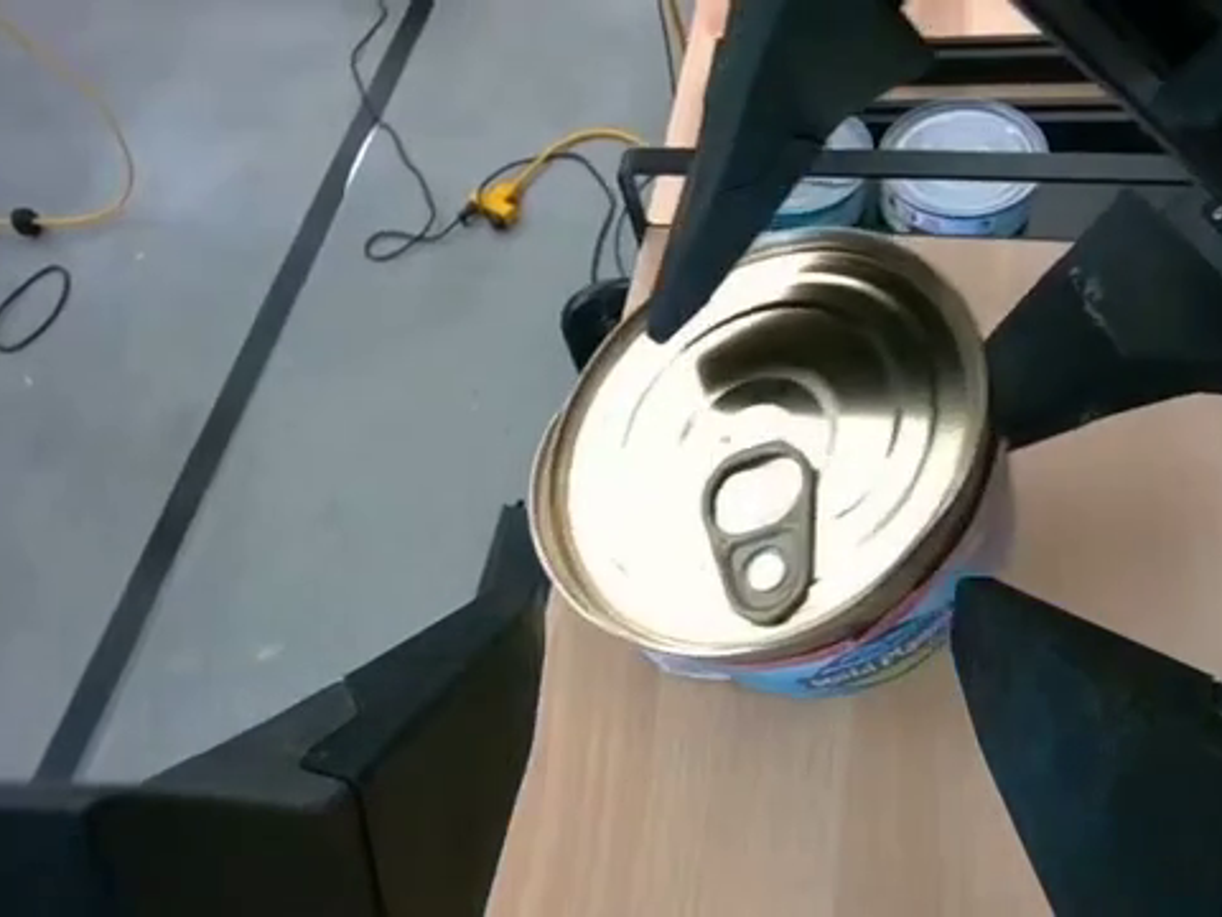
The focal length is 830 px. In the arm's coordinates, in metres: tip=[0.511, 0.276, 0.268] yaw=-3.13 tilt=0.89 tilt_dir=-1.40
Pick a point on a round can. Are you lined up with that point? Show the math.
Round can: pixel (759, 513)
Going straight down, the gripper lands at: (770, 661)
Gap right in the image ~ 0.000 m
Gap up in the image ~ 0.025 m
Image right, in the arm's axes = (cos(yaw), sin(yaw)) = (cos(-3.13), sin(-3.13)) = (-1.000, -0.012)
Image up, in the arm's axes = (-sin(yaw), cos(yaw)) = (0.012, -1.000)
Move = gap right * image right + gap up * image up = 0.000 * (-1.000, -0.012) + 0.025 * (0.012, -1.000) = (0.000, -0.025) m
New position = tip + move = (0.511, 0.276) + (0.000, -0.025) = (0.511, 0.251) m
Length of the move = sqrt(0.000**2 + (-0.025)**2) = 0.025 m
Lined up (within 0.02 m)? 0.025 >= 0.02, so no
